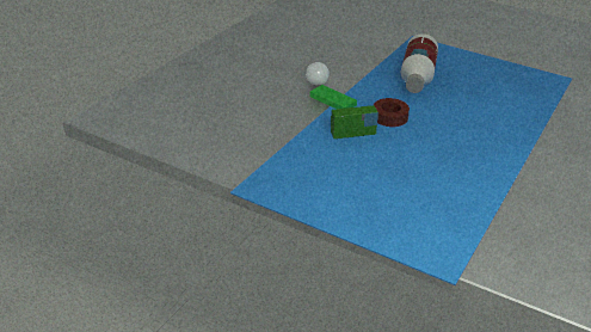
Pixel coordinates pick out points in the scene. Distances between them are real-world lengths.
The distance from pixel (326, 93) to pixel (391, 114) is 12.6 centimeters.
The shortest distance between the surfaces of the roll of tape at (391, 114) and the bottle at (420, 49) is 3.8 centimeters.
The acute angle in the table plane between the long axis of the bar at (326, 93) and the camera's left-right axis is 43 degrees.
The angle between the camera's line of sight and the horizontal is 36 degrees.
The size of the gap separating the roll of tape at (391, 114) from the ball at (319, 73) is 11.2 centimeters.
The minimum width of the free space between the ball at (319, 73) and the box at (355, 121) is 13.7 centimeters.
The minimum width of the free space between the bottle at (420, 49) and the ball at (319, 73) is 12.4 centimeters.
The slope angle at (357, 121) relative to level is 89 degrees.
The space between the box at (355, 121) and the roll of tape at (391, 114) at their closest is 1.5 centimeters.
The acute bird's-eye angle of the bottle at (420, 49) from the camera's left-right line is 76 degrees.
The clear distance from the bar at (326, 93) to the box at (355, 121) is 5.1 centimeters.
